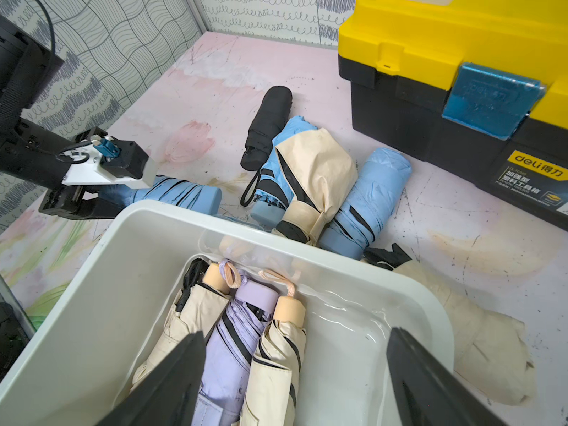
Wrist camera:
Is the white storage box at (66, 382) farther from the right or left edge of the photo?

right

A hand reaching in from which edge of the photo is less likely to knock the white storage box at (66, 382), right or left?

right

